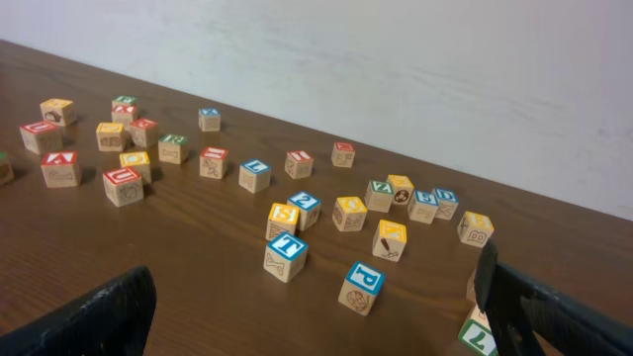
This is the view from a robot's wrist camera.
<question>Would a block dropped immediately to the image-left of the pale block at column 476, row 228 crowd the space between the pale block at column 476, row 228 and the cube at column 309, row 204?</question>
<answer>yes</answer>
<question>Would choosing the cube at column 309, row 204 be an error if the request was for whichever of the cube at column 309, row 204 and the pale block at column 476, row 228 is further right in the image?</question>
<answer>yes</answer>
